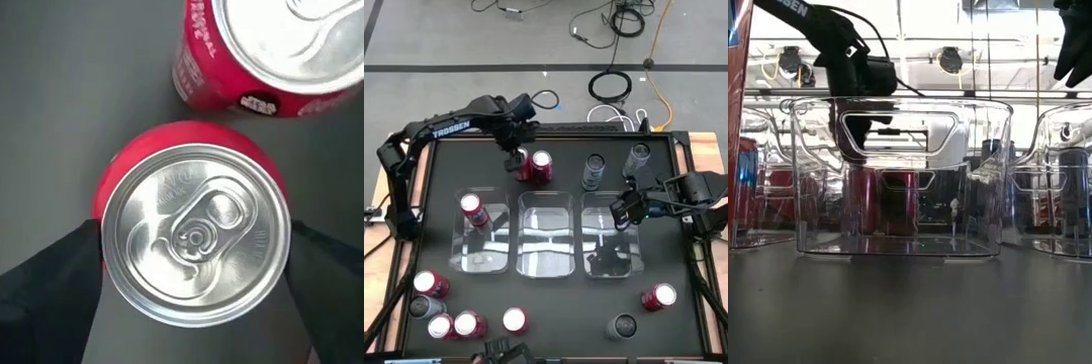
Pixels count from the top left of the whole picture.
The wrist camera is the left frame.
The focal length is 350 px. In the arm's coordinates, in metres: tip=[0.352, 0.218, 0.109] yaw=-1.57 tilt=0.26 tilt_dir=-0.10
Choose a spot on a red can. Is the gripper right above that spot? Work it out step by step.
Red can: at (192, 235)
Where the gripper would land: (201, 235)
Offset right in the picture ≈ -0.004 m
Offset up in the picture ≈ 0.005 m
Picture right, in the arm's axes = (cos(yaw), sin(yaw)) = (cos(-1.57), sin(-1.57)) = (0.001, -1.000)
Picture up, in the arm's axes = (-sin(yaw), cos(yaw)) = (1.000, 0.001)
Move = offset right · picture right + offset up · picture up = -0.004 · (0.001, -1.000) + 0.005 · (1.000, 0.001) = (0.005, 0.004) m
New position = tip + move = (0.352, 0.218) + (0.005, 0.004) = (0.357, 0.222) m
Distance to move = √(0.005² + 0.004²) = 0.006 m
Lined up (within 0.02 m)? 0.006 < 0.02, so yes
